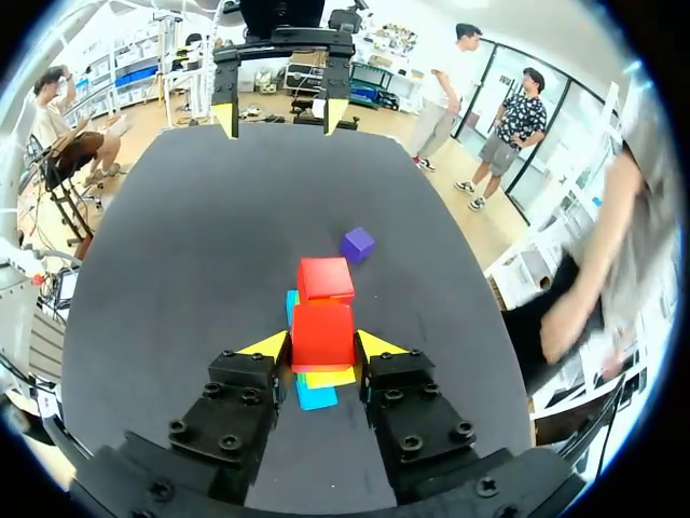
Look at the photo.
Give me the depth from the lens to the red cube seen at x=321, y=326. 4 inches from the camera.
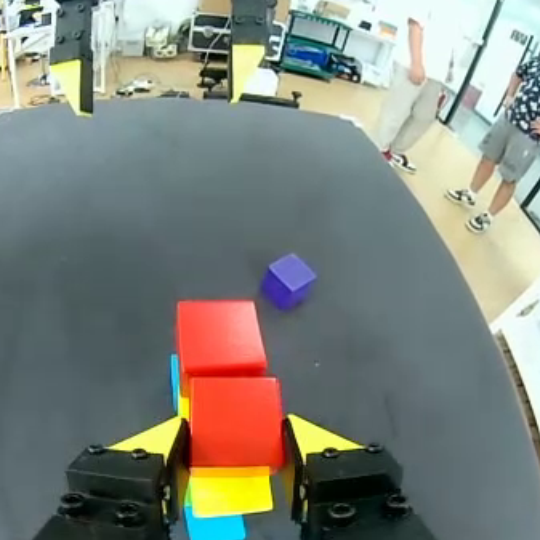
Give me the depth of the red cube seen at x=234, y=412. 4 inches from the camera.
